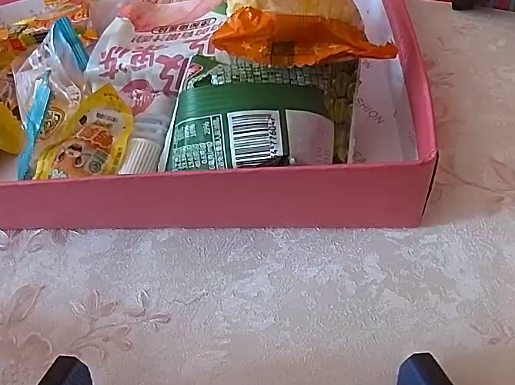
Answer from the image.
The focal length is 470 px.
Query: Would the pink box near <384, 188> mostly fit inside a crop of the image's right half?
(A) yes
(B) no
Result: A
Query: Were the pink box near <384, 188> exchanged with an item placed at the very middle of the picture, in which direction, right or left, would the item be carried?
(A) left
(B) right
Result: B
